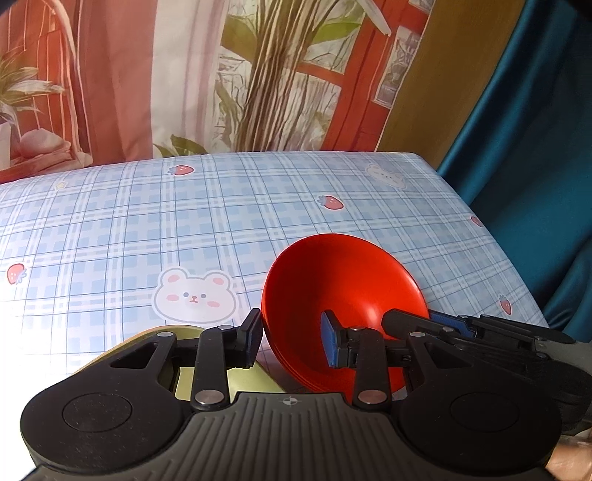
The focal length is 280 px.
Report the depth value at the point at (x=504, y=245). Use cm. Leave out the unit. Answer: 39.3
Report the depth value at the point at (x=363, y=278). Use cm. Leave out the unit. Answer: 21.7
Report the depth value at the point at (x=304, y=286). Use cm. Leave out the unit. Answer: 20.4
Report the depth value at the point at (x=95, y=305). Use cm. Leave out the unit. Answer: 17.1
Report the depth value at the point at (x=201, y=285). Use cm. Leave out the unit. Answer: 20.8
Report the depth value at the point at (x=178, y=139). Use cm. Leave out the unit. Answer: 37.9
